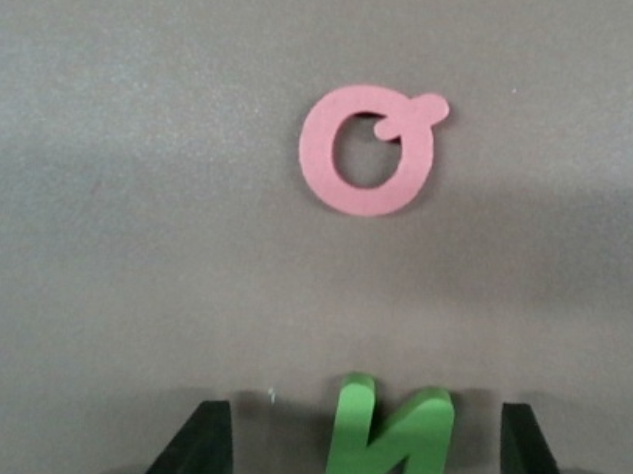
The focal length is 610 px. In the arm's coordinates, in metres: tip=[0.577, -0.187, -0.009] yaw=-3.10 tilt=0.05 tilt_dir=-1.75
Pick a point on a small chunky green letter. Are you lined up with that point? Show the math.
Small chunky green letter: at (390, 440)
Spot straight below the gripper: (364, 448)
Gap right in the picture ≈ 0.007 m
Gap up in the picture ≈ 0.007 m
Picture right, in the arm's axes = (cos(yaw), sin(yaw)) = (cos(-3.10), sin(-3.10)) = (-0.999, -0.042)
Picture up, in the arm's axes = (-sin(yaw), cos(yaw)) = (0.042, -0.999)
Move = gap right · picture right + gap up · picture up = 0.007 · (-0.999, -0.042) + 0.007 · (0.042, -0.999) = (-0.007, -0.007) m
Target = tip + move = (0.577, -0.187) + (-0.007, -0.007) = (0.570, -0.194) m
Length of the move = √((-0.007)² + (-0.007)²) = 0.010 m
Lined up (within 0.02 m)? 0.010 < 0.02, so yes
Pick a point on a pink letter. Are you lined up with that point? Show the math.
Pink letter: at (368, 152)
Spot straight below the gripper: (364, 448)
Gap right in the picture ≈ 0.003 m
Gap up in the picture ≈ 0.080 m
Picture right, in the arm's axes = (cos(yaw), sin(yaw)) = (cos(-3.10), sin(-3.10)) = (-0.999, -0.042)
Picture up, in the arm's axes = (-sin(yaw), cos(yaw)) = (0.042, -0.999)
Move = gap right · picture right + gap up · picture up = 0.003 · (-0.999, -0.042) + 0.080 · (0.042, -0.999) = (0.000, -0.080) m
Target = tip + move = (0.577, -0.187) + (0.000, -0.080) = (0.577, -0.267) m
Length of the move = √(0.000² + (-0.080)²) = 0.080 m
Lined up (within 0.02 m)? 0.080 ≥ 0.02, so no
